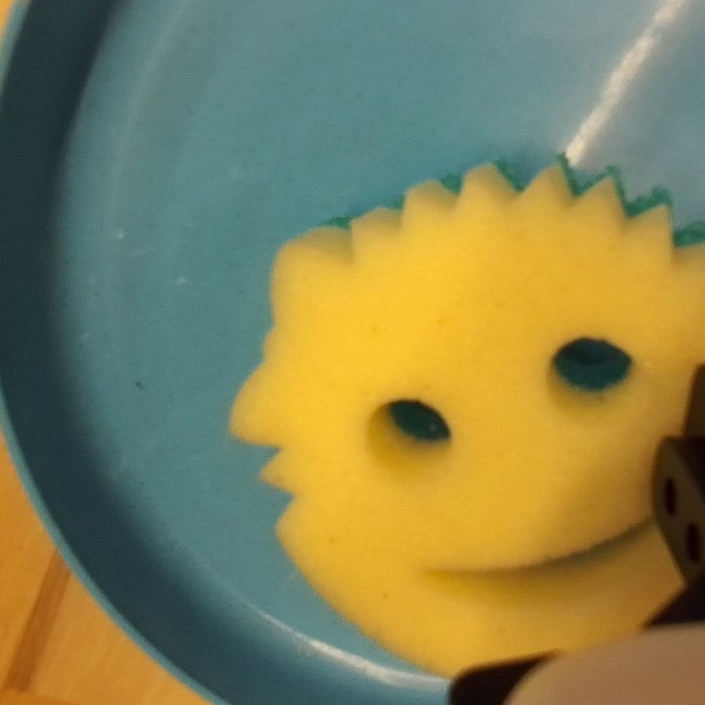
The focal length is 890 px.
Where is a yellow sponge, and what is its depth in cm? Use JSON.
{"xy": [470, 427], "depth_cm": 16.0}
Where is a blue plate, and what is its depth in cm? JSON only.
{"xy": [118, 379], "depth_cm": 19.9}
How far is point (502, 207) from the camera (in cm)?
14.5
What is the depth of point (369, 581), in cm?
17.2
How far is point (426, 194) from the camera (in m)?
0.150
